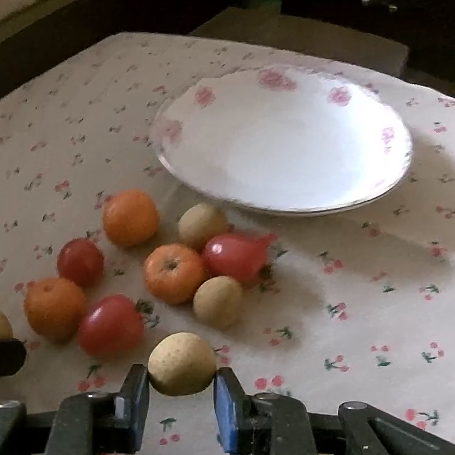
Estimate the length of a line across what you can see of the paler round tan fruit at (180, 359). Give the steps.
Real size ≈ 2.2 cm
Endpoints: (174, 334), (190, 395)
Size in the image = √((190 - 174)² + (395 - 334)²) = 63 px
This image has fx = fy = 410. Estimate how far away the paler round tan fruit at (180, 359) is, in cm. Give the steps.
Depth = focal length · real size / size in the image = 410 · 2.2 / 63 = 14.3 cm
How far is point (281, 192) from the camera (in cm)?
26.0
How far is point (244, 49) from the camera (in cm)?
40.3
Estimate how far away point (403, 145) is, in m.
0.239
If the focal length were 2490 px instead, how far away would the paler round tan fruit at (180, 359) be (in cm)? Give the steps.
Depth = focal length · real size / size in the image = 2490 · 2.2 / 63 = 87.0 cm
